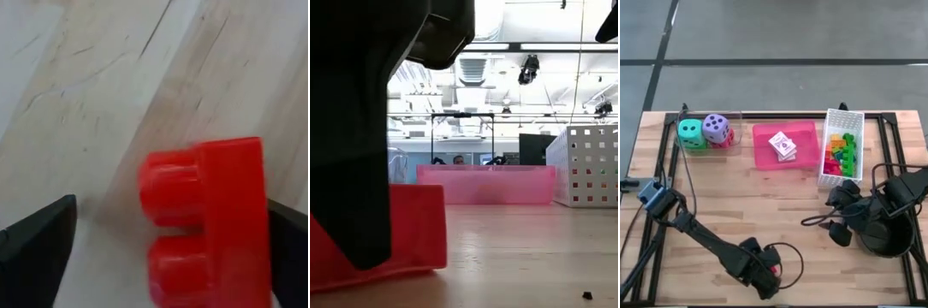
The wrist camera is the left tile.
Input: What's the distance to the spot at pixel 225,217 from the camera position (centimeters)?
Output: 8.3 centimeters or so.
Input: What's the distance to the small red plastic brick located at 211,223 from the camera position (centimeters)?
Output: 8.3 centimeters or so.
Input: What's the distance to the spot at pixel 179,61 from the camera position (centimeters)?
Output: 11.5 centimeters or so.
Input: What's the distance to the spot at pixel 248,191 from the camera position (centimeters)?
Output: 8.3 centimeters or so.
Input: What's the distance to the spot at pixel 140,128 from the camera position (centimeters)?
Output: 11.4 centimeters or so.
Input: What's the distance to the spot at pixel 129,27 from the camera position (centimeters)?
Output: 11.1 centimeters or so.
